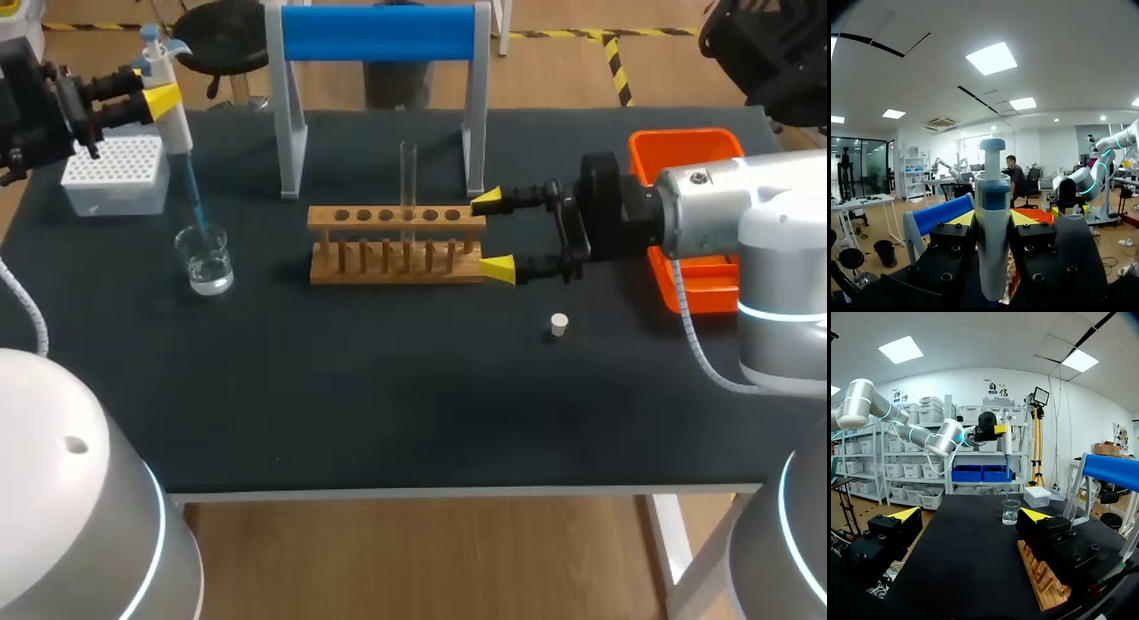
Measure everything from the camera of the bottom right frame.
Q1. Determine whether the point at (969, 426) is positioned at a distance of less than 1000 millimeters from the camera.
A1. No

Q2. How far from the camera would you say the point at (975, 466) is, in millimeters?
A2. 2357

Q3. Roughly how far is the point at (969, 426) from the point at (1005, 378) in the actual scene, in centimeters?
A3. 131.1

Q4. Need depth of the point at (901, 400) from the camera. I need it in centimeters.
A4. 215.6

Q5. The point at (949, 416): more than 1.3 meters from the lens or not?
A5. Yes

